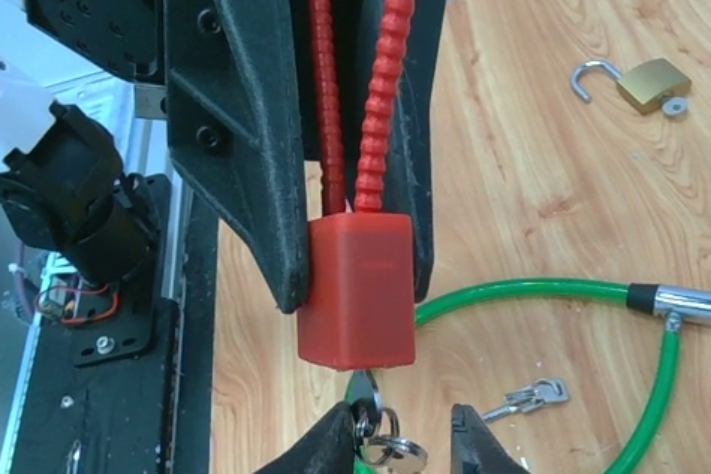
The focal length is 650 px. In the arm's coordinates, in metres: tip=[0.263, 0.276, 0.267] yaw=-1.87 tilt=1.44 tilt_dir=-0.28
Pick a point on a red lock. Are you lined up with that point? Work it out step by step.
Red lock: pixel (355, 316)
Spot straight below the gripper: (405, 419)
Offset right in the picture ≈ -0.003 m
Offset up in the picture ≈ 0.007 m
Picture right, in the arm's axes = (cos(yaw), sin(yaw)) = (cos(-1.87), sin(-1.87)) = (-0.295, -0.956)
Picture up, in the arm's axes = (-sin(yaw), cos(yaw)) = (0.956, -0.295)
Move = offset right × picture right + offset up × picture up = -0.003 × (-0.295, -0.956) + 0.007 × (0.956, -0.295) = (0.008, 0.001) m
Target = tip + move = (0.263, 0.276) + (0.008, 0.001) = (0.271, 0.277) m
Length of the move = √(0.008² + 0.001²) = 0.008 m
Lined up (within 0.02 m)? 0.008 < 0.02, so yes
